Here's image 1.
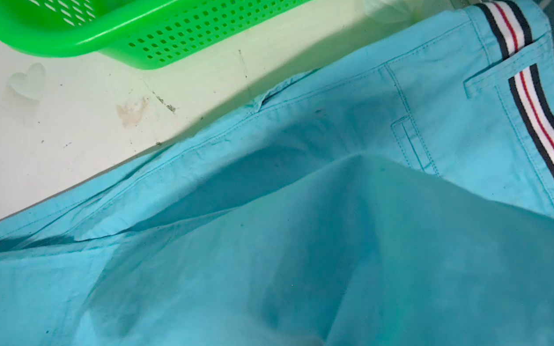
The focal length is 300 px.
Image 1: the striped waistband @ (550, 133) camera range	0.201 m.
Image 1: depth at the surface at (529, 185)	0.205 m.
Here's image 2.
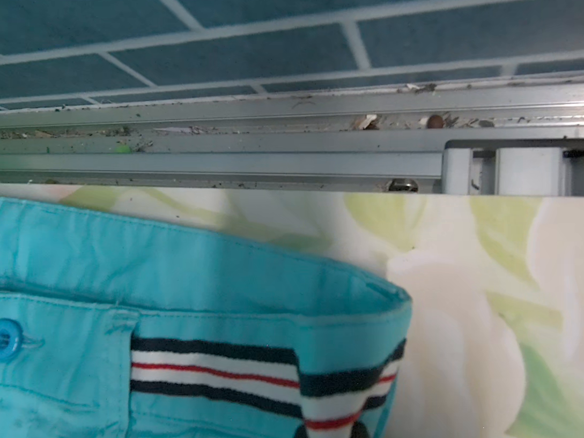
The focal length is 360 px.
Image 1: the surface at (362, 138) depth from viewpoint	0.237 m.
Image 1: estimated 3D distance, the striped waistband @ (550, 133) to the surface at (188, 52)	0.314 m.
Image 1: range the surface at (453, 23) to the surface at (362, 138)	0.114 m.
